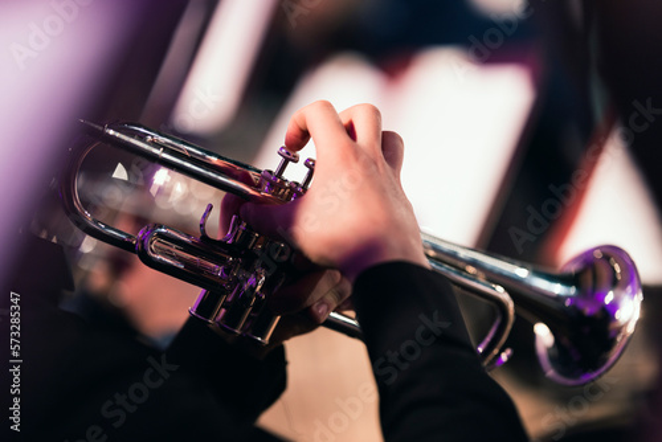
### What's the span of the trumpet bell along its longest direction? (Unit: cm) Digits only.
12.0

